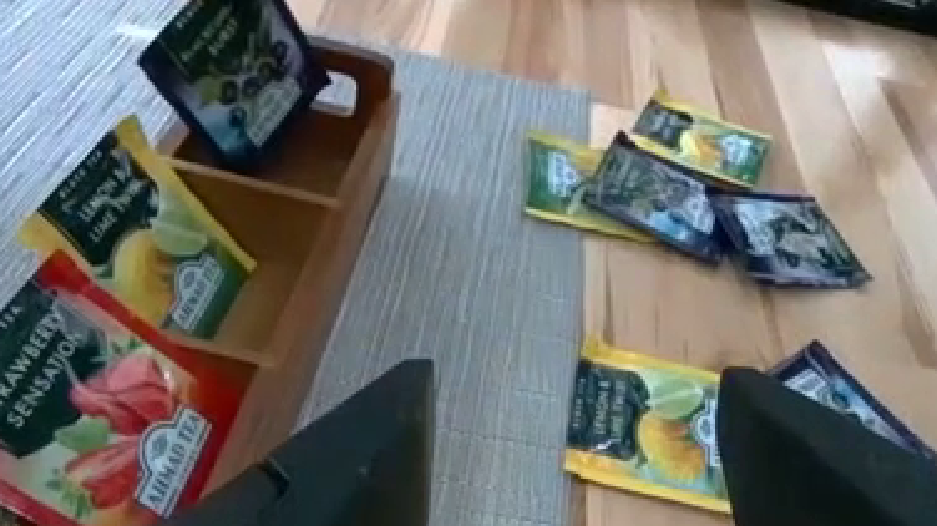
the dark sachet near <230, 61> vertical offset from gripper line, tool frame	up by 0.024 m
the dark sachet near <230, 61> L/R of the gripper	left
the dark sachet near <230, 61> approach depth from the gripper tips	0.219 m
